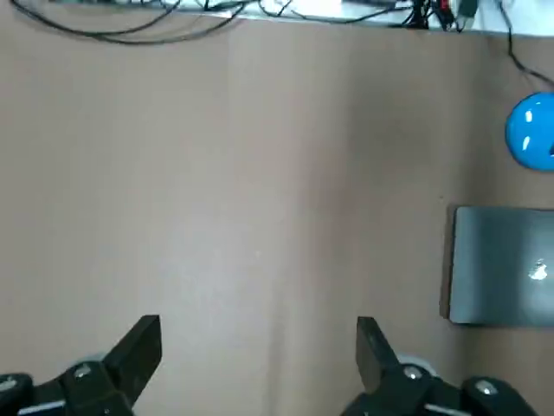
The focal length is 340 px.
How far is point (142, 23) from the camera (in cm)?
59.2
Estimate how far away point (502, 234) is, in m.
0.602
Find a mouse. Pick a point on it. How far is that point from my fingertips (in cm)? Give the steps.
Where the fingertips would meet: pixel (260, 321), depth ≈ 15.6 cm
Mouse: pixel (530, 125), depth ≈ 58.9 cm
Forward = object depth - fingertip depth = 58.9 - 15.6 = 43.3 cm
Right of the fingertips ≈ 45.3 cm
Down from the fingertips ≈ -20.6 cm
Distance = √(forward² + right² + down²) = √(43.3² + 45.3² + (-20.6)²) = 66.0 cm
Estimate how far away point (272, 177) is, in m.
0.603
